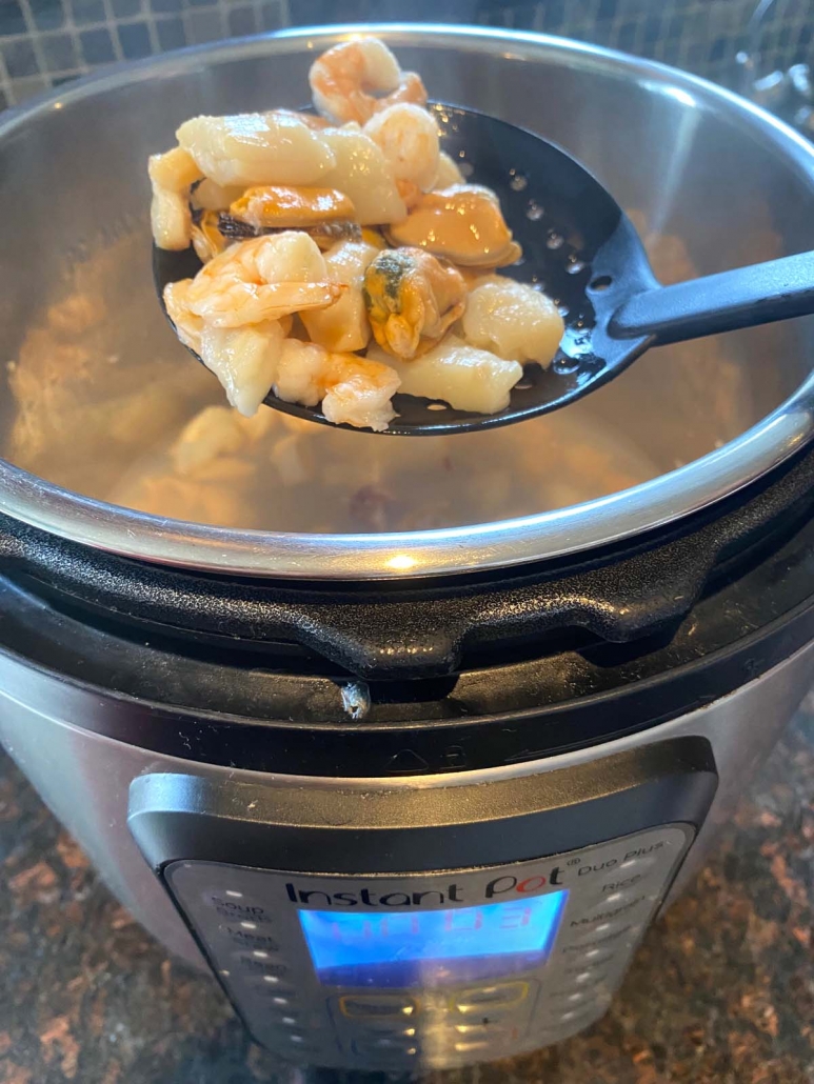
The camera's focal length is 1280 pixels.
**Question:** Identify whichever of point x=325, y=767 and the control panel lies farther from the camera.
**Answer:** control panel

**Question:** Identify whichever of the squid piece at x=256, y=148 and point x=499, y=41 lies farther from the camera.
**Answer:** point x=499, y=41

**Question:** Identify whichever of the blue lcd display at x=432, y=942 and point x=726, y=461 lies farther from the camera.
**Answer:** blue lcd display at x=432, y=942

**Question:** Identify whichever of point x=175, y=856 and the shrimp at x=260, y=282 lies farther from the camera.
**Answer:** shrimp at x=260, y=282

